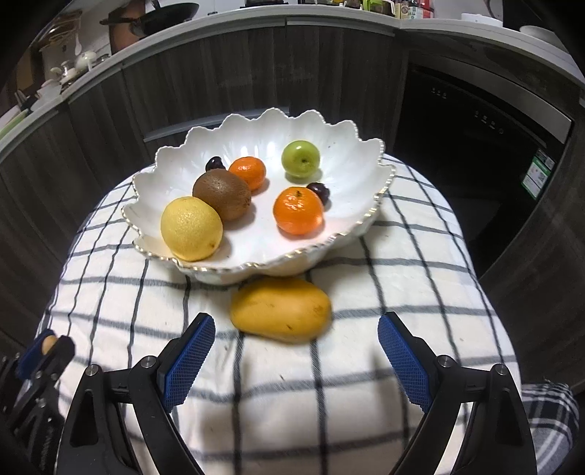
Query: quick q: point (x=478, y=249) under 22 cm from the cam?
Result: no
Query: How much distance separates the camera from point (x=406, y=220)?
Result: approximately 24.2 cm
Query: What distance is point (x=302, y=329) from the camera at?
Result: approximately 14.4 cm
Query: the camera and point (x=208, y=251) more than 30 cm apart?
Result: no
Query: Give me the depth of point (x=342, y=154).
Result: approximately 27.0 cm
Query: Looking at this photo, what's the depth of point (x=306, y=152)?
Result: approximately 24.9 cm
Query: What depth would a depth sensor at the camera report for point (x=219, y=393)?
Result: approximately 13.8 cm
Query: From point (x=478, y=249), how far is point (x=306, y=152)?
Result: approximately 46.0 cm
